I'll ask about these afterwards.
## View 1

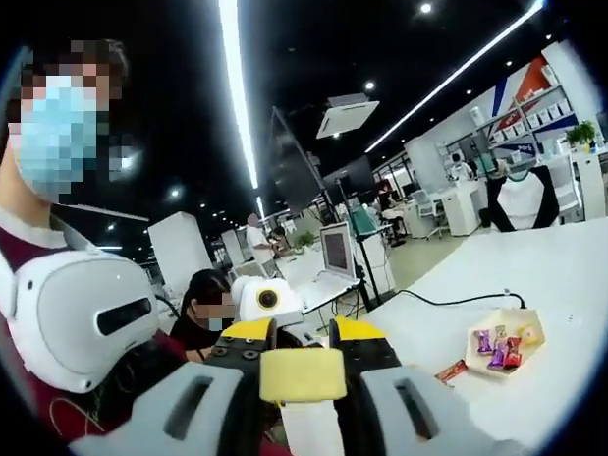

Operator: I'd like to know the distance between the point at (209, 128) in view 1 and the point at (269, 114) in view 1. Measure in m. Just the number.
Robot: 0.92
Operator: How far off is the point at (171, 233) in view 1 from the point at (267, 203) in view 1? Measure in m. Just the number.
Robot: 2.61
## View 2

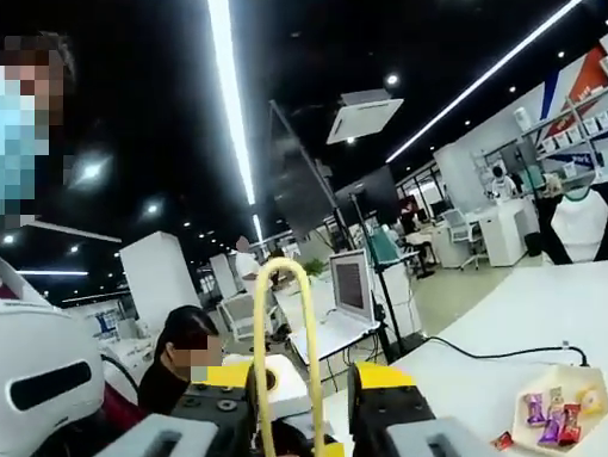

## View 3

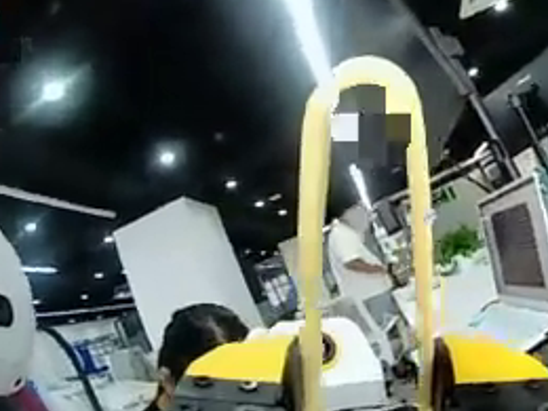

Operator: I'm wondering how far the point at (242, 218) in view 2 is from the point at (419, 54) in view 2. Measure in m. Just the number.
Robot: 4.48
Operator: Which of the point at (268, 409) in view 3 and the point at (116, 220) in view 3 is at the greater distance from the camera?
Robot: point at (116, 220) in view 3
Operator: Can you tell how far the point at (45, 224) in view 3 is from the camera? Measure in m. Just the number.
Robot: 4.75
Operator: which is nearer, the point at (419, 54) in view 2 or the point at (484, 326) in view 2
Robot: point at (484, 326) in view 2
